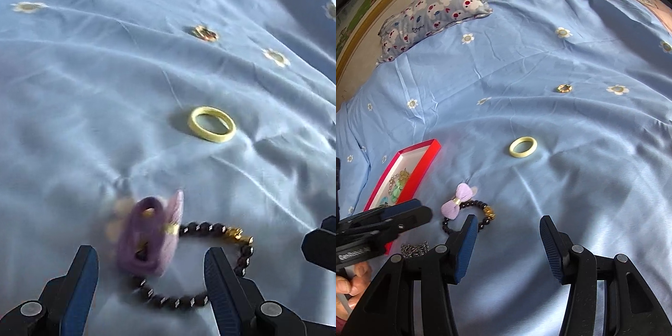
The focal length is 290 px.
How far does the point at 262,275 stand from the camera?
6.33 inches

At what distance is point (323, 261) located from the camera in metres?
0.131

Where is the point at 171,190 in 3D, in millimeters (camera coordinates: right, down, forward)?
(3, 14, 191)

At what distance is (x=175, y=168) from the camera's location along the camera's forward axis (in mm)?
202

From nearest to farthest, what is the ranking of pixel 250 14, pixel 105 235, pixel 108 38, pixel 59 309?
pixel 59 309, pixel 105 235, pixel 108 38, pixel 250 14

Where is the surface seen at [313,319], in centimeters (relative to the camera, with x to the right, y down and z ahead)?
(9.0, 9.0, 14.4)

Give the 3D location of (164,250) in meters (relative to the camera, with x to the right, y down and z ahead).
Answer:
(-0.002, 0.043, 0.148)

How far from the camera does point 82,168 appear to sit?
0.183 metres

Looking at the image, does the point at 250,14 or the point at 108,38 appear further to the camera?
the point at 250,14

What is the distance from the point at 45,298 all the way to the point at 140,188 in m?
0.114

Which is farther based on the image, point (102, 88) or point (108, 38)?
point (108, 38)

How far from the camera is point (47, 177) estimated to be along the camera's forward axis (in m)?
0.172

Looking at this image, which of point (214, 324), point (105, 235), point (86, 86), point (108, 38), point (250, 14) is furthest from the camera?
point (250, 14)

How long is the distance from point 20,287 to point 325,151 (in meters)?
0.283

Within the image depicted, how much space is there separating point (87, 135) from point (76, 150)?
0.015m

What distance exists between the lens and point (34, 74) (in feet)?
0.720

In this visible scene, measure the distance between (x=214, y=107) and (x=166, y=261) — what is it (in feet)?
0.488

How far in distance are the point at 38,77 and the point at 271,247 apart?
0.221 meters

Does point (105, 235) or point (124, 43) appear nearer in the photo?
point (105, 235)

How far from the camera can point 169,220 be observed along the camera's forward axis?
0.515 feet

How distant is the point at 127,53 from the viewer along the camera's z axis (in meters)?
0.261

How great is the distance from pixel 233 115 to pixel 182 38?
11.1cm

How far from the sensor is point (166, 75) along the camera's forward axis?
9.85 inches
